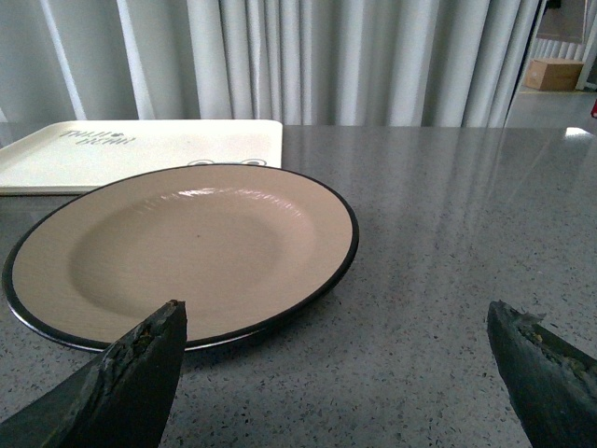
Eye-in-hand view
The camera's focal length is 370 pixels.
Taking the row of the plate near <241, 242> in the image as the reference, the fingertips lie below it.
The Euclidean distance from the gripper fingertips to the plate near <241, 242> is 0.209 metres.
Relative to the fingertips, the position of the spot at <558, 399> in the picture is lower.
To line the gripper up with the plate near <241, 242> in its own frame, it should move 0.055 metres left and 0.091 metres down.
